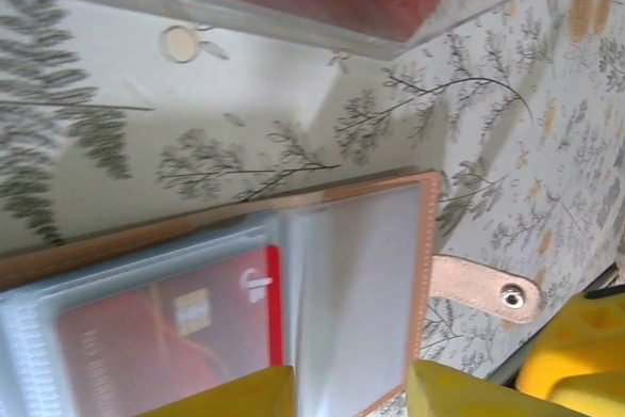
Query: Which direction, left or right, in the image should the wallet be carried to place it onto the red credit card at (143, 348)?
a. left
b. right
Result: a
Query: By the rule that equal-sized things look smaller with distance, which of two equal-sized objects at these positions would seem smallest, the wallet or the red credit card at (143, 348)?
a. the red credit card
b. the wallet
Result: b
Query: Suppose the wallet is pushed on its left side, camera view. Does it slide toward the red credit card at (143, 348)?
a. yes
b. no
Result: b
